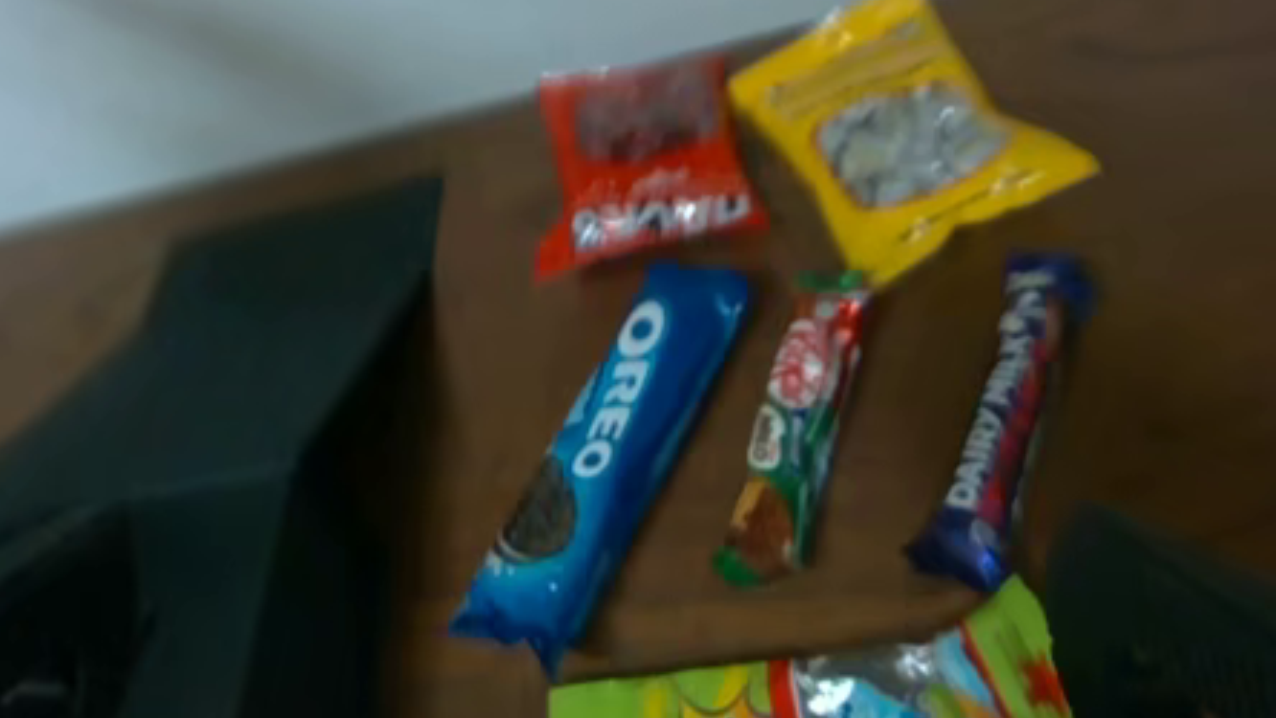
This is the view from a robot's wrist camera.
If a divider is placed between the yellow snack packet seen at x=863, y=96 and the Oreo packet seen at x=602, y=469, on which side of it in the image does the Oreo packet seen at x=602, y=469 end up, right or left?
Left
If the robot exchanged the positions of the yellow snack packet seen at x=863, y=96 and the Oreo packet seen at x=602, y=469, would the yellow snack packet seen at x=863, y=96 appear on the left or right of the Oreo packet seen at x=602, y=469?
Left
